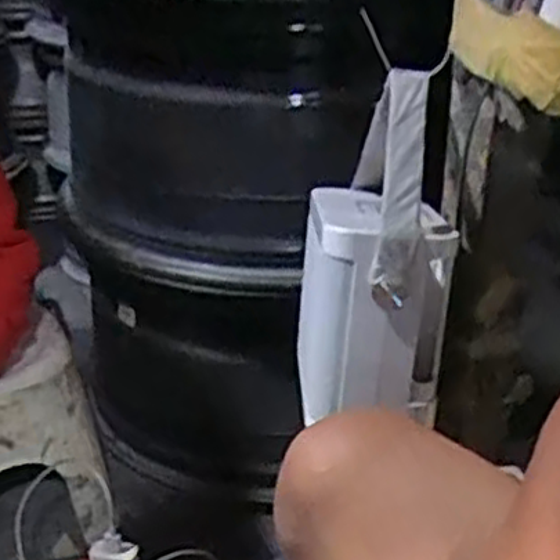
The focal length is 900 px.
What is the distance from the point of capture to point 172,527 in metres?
1.011

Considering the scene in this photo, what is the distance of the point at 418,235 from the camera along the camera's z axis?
0.630 meters

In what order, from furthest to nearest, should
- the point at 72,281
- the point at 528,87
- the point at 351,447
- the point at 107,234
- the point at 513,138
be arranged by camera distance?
1. the point at 72,281
2. the point at 107,234
3. the point at 513,138
4. the point at 528,87
5. the point at 351,447

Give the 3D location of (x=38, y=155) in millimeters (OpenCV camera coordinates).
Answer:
(-428, -218, 1627)

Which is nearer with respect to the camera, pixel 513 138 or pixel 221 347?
pixel 513 138

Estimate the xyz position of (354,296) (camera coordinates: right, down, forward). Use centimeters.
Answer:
(5.2, 1.2, 63.3)

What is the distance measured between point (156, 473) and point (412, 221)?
595 mm

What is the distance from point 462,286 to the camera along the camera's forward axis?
69.1 cm

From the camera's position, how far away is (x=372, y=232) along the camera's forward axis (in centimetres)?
62.1

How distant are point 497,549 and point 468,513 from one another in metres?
0.024

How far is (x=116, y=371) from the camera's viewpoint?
107.7cm

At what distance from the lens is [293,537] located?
49.8cm

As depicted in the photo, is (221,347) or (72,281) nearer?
(221,347)

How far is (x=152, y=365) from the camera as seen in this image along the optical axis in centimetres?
105.4

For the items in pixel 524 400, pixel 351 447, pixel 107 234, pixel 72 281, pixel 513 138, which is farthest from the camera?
pixel 72 281

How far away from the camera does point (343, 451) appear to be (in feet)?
1.655

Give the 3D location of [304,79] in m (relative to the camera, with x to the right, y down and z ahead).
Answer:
(0.023, -0.184, 0.848)

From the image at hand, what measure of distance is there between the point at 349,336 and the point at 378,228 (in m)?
0.080

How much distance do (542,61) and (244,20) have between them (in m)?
0.260

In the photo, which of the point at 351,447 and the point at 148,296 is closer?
the point at 351,447

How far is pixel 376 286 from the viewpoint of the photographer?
628mm

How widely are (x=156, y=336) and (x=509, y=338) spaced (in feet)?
1.483

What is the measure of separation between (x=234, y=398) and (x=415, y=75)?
1.763ft
